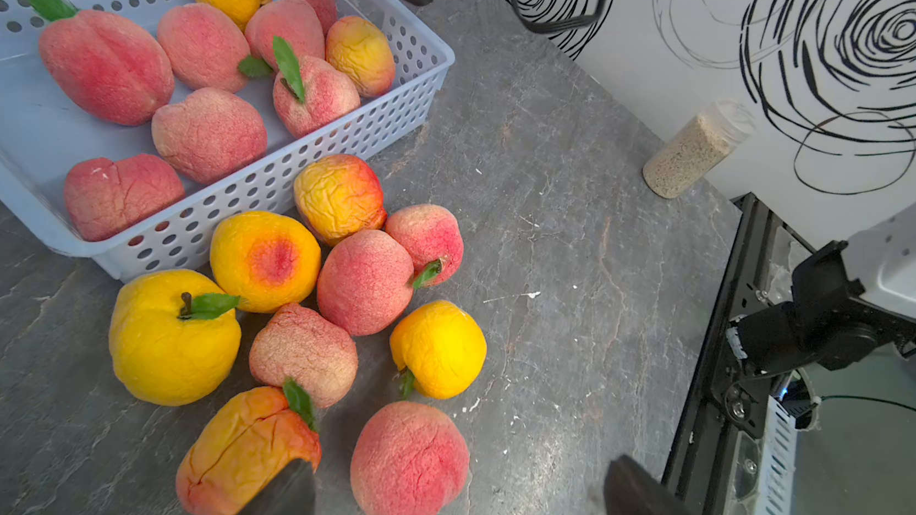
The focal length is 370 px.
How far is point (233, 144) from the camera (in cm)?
28.0
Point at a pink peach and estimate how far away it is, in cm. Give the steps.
Location: (104, 59)
Opposite edges: (71, 99), (143, 29)
Span in pixels = sqrt((143 - 71)**2 + (99 - 29)**2) = 100 px
Physical span ~ 7.1 cm
Distance = focal length * physical span / span in pixels = 370 * 7.1 / 100 = 26.3 cm
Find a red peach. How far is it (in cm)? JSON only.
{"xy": [111, 195], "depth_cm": 23.2}
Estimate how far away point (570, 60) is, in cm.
62.6
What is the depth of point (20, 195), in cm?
19.2
